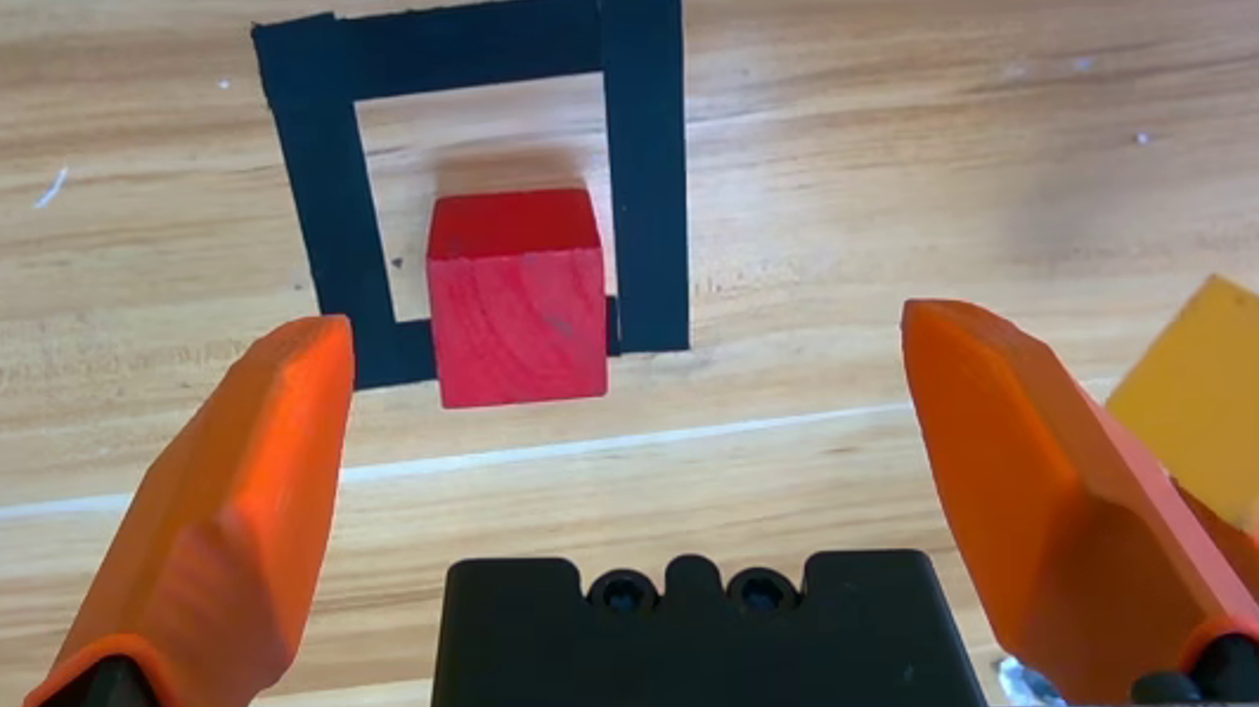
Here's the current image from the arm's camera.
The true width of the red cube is 3.8 cm.
